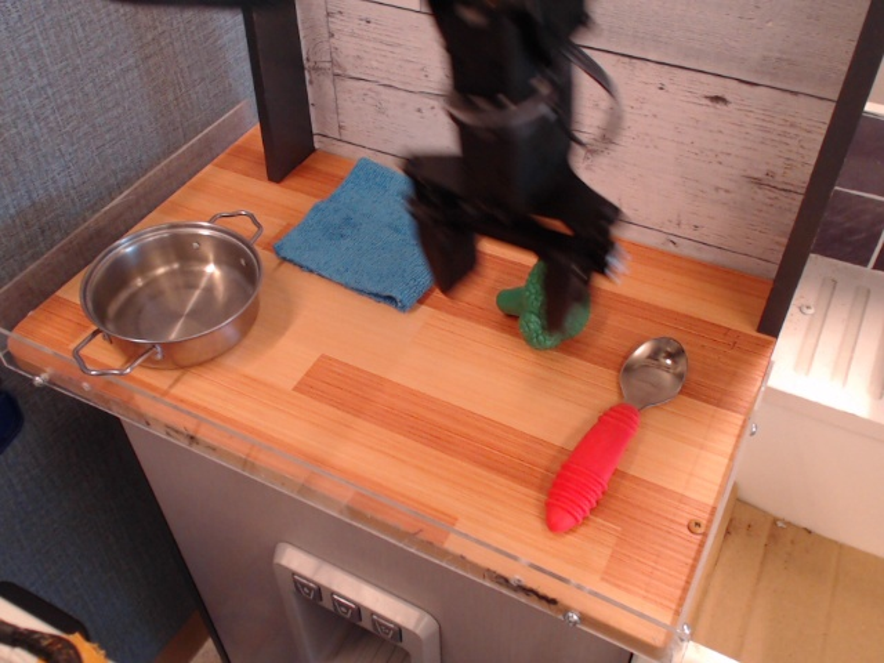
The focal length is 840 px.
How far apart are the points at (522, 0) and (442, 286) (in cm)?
14.4
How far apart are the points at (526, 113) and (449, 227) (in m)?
0.085
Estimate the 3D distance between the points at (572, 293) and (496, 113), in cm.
8.3
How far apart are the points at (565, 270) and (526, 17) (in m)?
0.101
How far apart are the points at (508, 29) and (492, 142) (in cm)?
4.8
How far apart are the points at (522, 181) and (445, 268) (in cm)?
7.3
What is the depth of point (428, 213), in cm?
36.6
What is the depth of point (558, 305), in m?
0.358
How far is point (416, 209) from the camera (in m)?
0.369
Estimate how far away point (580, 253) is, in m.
0.336
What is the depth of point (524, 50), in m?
0.290
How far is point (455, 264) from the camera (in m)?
0.393
